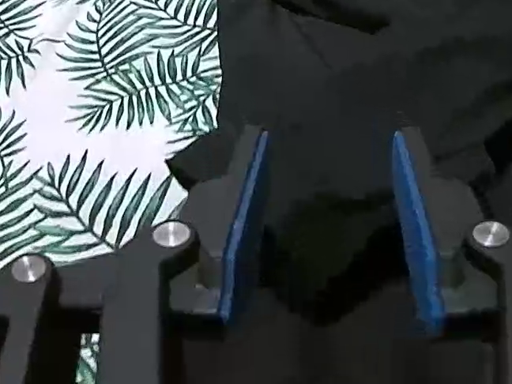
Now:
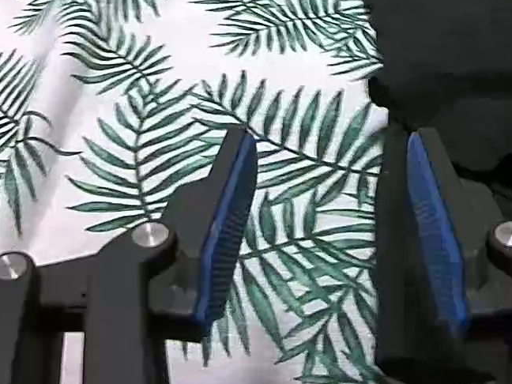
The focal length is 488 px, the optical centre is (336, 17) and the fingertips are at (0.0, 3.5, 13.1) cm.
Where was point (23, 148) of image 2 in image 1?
out of view
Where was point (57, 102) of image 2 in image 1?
out of view
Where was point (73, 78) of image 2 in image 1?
out of view
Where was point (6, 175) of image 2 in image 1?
out of view
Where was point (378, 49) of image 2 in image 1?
[221, 120]
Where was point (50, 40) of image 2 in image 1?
out of view
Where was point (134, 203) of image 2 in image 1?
out of view
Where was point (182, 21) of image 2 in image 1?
[46, 93]
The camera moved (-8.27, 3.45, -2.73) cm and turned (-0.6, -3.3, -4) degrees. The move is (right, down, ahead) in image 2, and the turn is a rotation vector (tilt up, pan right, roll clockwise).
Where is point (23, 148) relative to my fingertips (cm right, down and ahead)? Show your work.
Match in image 1: out of view, so can't triangulate
Depth ≈ 19.4 cm
Right of the camera ≈ -15.2 cm
Down from the camera ≈ 6.4 cm
From the fingertips = (right, down, depth) − fingertips = (-15.2, 6.4, 19.4) − (0.0, 3.5, 13.1) = (-15.2, 2.9, 6.3) cm
If I closed now, would that point be between the fingertips? no
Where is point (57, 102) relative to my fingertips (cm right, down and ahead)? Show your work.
Match in image 1: out of view, so can't triangulate
Depth ≈ 23.0 cm
Right of the camera ≈ -15.1 cm
Down from the camera ≈ 4.6 cm
From the fingertips = (right, down, depth) − fingertips = (-15.1, 4.6, 23.0) − (0.0, 3.5, 13.1) = (-15.1, 1.1, 9.9) cm
If I closed now, would that point be between the fingertips? no
